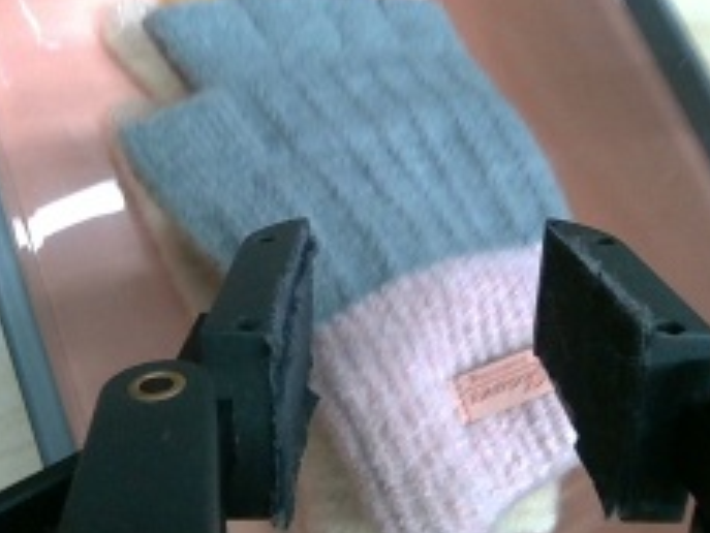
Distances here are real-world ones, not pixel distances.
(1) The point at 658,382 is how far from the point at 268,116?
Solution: Approximately 118 millimetres.
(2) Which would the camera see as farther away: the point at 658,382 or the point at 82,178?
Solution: The point at 82,178.
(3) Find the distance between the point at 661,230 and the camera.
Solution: Approximately 216 millimetres.
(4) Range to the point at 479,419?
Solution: Approximately 137 millimetres.
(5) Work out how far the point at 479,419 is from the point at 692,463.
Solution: Approximately 65 millimetres.
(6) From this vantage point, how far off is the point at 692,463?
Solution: Approximately 74 millimetres.
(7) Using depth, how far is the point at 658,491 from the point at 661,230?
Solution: Approximately 158 millimetres.
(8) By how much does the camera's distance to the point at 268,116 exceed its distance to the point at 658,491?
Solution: Approximately 88 millimetres.
